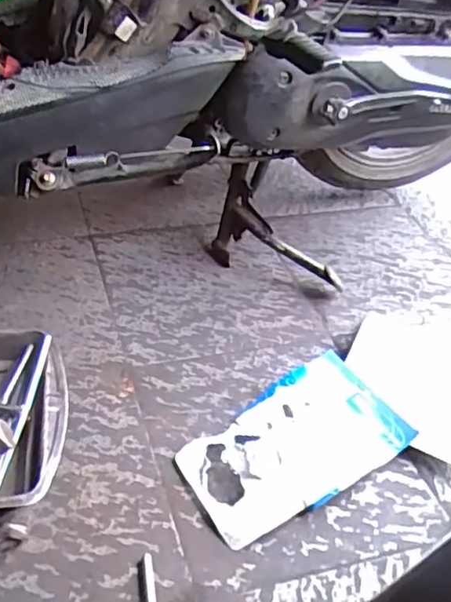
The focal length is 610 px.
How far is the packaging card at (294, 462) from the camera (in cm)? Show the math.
Opposite edges: (201, 505), (375, 393)
Real span ≈ 24.3 cm
Span in the image = sqrt((375 - 201)^2 + (505 - 393)^2) = 207 px
Distance from the camera = focal length * real span / span in the image = 610 * 24.3 / 207 = 71.6 cm
